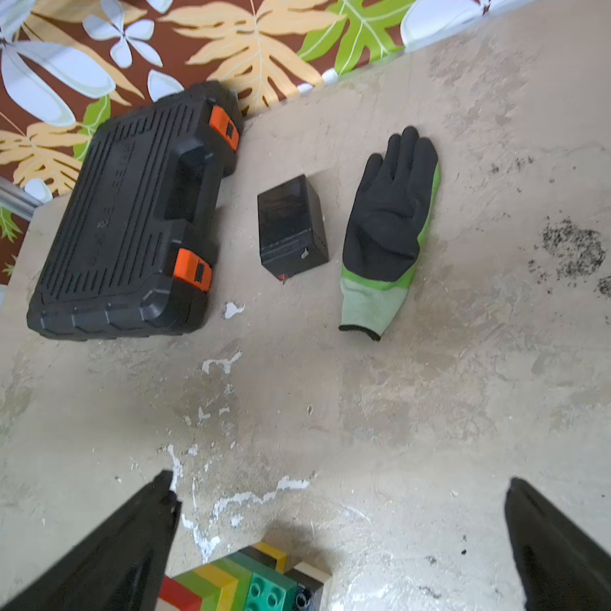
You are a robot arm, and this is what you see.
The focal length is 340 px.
**Which side of the black-and-green glove do I nudge, left or right, so it ends up farther from the middle of the image?
(a) right (b) left**
(b)

**If a crop mistakenly cut the part of the black case at 160,158 out of the photo, which half was kept, right or left?
(a) left (b) right**
(b)

**Which way should the wrist camera pan, left or right, to bring the black-and-green glove to the middle of the image?
(a) right (b) left**
(a)

